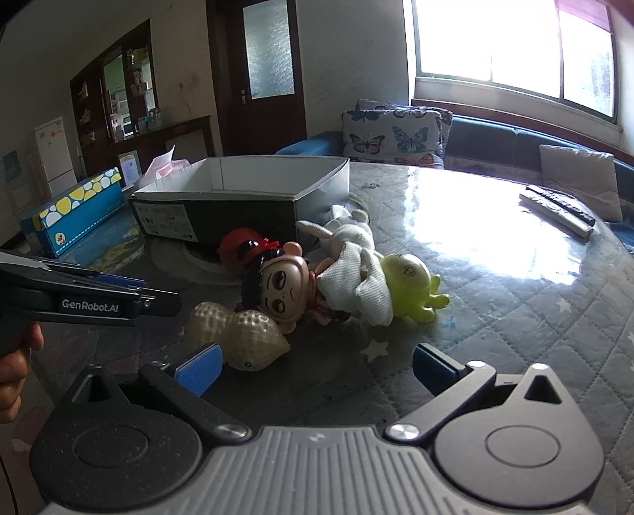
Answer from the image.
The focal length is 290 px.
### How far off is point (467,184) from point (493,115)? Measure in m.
Approximately 1.827m.

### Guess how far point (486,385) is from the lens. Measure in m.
I'd estimate 0.073m.

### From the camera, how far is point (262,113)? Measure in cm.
It's roughly 232.0cm from the lens.

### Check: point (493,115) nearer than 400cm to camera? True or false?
true

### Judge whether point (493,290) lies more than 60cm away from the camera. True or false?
false

